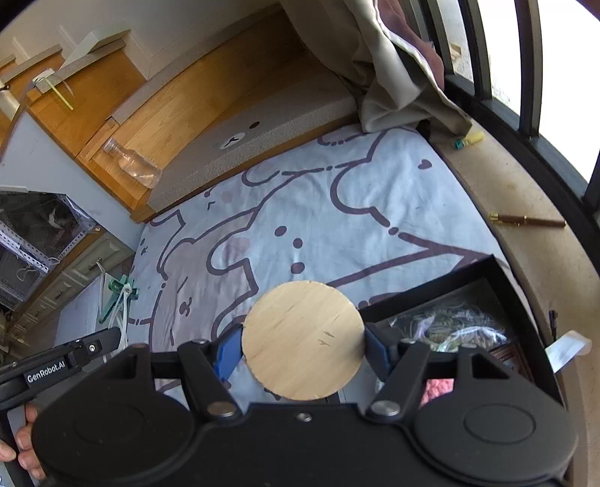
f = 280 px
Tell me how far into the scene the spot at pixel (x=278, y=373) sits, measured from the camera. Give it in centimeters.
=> Looks like 12.1cm.
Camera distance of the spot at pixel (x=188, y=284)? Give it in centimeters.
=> I'd say 46.4cm.
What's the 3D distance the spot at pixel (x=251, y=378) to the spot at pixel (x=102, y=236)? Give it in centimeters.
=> 77.1cm or so.
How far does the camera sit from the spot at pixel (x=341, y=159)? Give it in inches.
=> 18.8in.
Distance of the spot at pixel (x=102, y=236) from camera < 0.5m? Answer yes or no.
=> no
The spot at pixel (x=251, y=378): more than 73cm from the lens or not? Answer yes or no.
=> no
